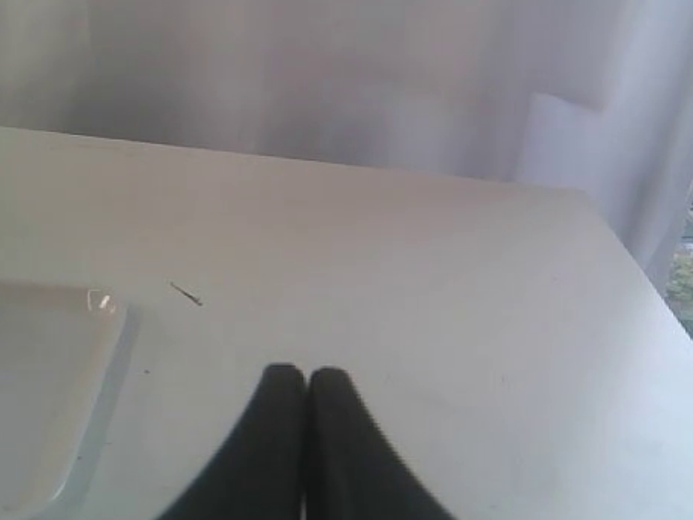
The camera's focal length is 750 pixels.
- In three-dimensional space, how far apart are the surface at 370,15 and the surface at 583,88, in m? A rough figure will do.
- Approx. 0.22 m
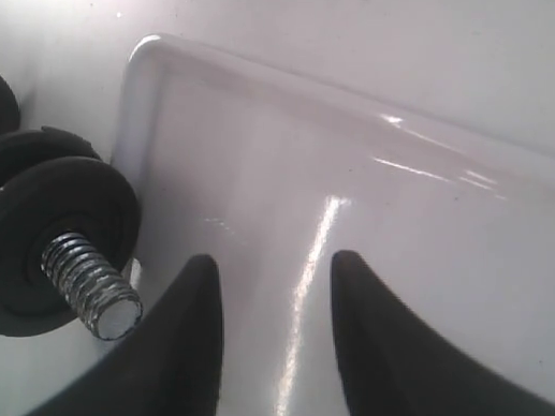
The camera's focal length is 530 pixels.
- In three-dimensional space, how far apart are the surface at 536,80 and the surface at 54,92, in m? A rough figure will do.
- Approx. 0.29 m
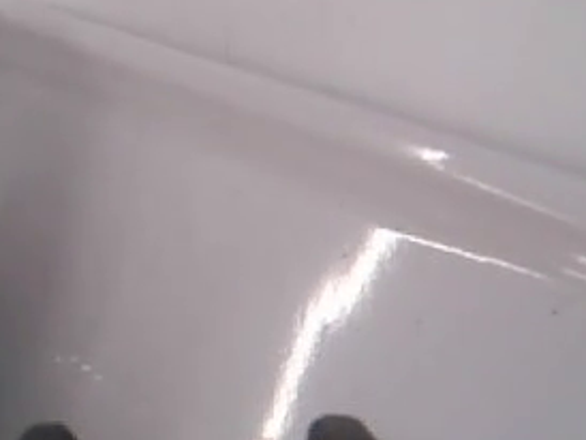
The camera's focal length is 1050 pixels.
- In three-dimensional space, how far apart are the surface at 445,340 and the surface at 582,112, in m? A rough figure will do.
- Approx. 0.05 m
